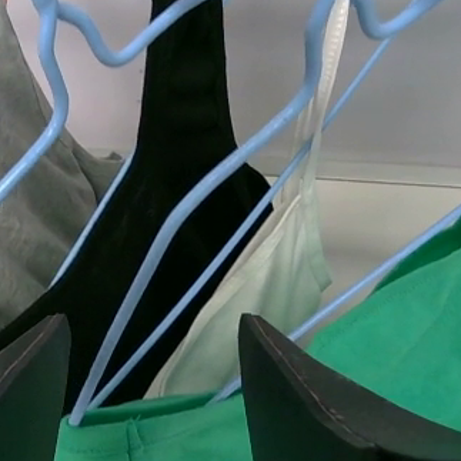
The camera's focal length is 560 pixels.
1. A puck slides from the green fabric located at (460, 337) horizontally toward the left border of the image. Will it go over the image's central vertical line?
1. yes
2. no
1
2. Which thirds line could the garment located at (16, 254) reach without crossing the centre of the frame: left or right?
1. left
2. right
1
3. If the camera had to face away from the green fabric located at (460, 337), which way would it rotate, left or right?
1. left
2. right
1
